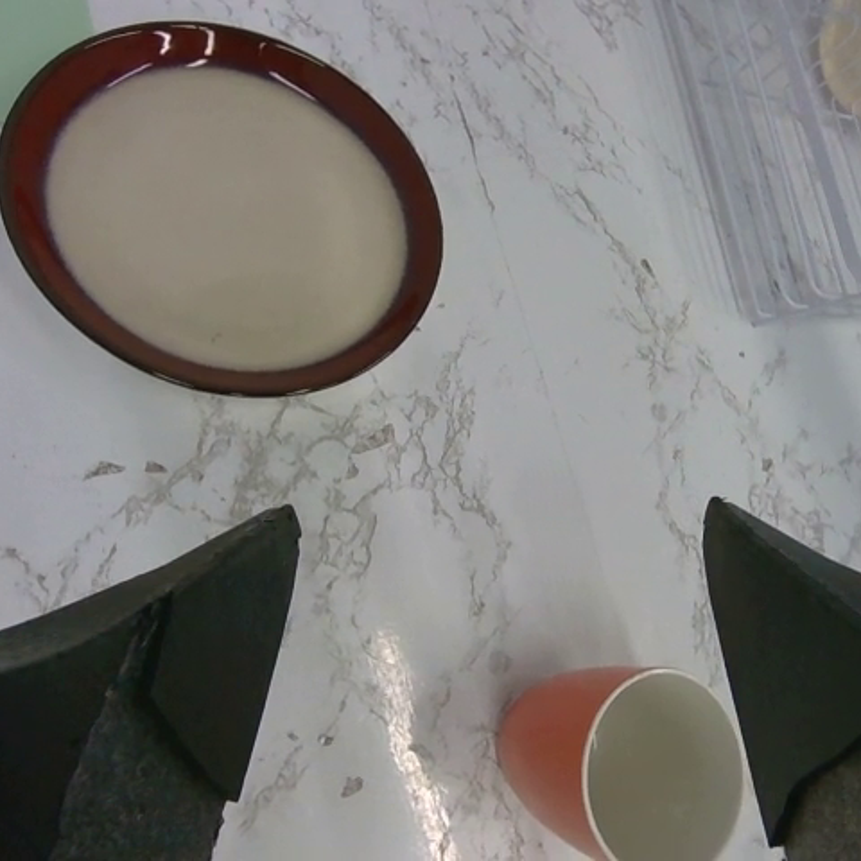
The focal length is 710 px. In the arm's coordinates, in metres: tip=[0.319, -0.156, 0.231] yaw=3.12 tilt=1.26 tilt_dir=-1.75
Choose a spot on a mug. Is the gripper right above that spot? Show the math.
Mug: at (621, 757)
Spot straight below the gripper: (307, 611)
Gap right in the image ≈ 0.149 m
Gap up in the image ≈ -0.068 m
Image right, in the arm's axes = (cos(yaw), sin(yaw)) = (cos(3.12), sin(3.12)) = (-1.000, 0.022)
Image up, in the arm's axes = (-sin(yaw), cos(yaw)) = (-0.022, -1.000)
Move = gap right · image right + gap up · image up = 0.149 · (-1.000, 0.022) + (-0.068) · (-0.022, -1.000) = (-0.148, 0.071) m
Target = tip + move = (0.319, -0.156) + (-0.148, 0.071) = (0.171, -0.085) m
Distance to move = √((-0.148)² + 0.071²) = 0.164 m
Lined up (within 0.02 m)? 0.164 ≥ 0.02, so no
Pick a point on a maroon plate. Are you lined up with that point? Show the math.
Maroon plate: at (90, 67)
Spot straight below the gripper: (307, 611)
Gap right in the image ≈ -0.130 m
Gap up in the image ≈ 0.241 m
Image right, in the arm's axes = (cos(yaw), sin(yaw)) = (cos(3.12), sin(3.12)) = (-1.000, 0.022)
Image up, in the arm's axes = (-sin(yaw), cos(yaw)) = (-0.022, -1.000)
Move = gap right · image right + gap up · image up = -0.130 · (-1.000, 0.022) + 0.241 · (-0.022, -1.000) = (0.125, -0.244) m
Target = tip + move = (0.319, -0.156) + (0.125, -0.244) = (0.444, -0.400) m
Distance to move = √(0.125² + (-0.244)²) = 0.274 m
Lined up (within 0.02 m)? 0.274 ≥ 0.02, so no
